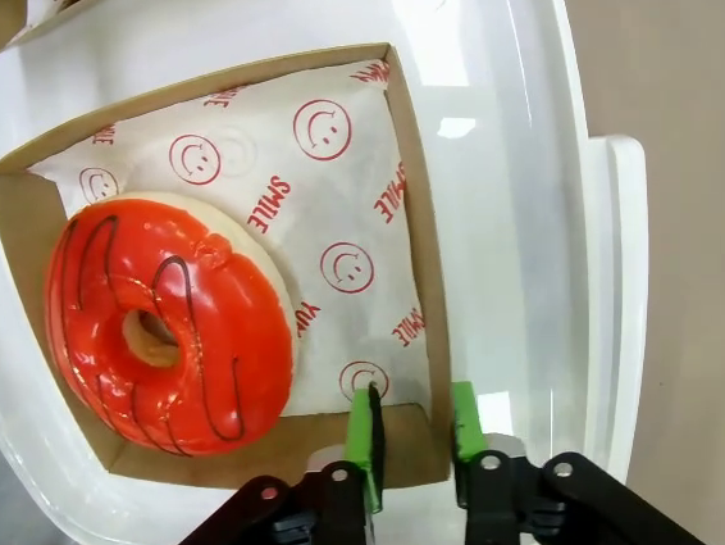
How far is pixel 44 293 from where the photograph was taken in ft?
0.43

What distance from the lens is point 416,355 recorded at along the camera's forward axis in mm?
156

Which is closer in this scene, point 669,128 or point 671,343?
point 669,128

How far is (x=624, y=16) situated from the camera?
117 millimetres

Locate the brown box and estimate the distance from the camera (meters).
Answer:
(405, 223), 0.141 meters

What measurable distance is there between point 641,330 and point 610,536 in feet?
0.23

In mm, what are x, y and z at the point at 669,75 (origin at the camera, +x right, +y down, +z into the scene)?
(101, -66, 121)

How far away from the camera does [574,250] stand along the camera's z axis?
0.425 ft

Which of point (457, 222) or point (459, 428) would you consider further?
point (457, 222)

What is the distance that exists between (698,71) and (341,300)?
14.8 centimetres

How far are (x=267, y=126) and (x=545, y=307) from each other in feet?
0.35

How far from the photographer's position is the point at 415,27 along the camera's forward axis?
0.12m

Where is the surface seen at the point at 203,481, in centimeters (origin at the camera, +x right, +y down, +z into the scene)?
(-5.8, 7.5, 15.0)

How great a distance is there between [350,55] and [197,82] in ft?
0.14

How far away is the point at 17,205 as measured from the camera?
0.13 m

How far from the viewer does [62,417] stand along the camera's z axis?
19.5 cm

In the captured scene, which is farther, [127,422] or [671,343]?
[671,343]

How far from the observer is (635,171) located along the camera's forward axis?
10.8cm
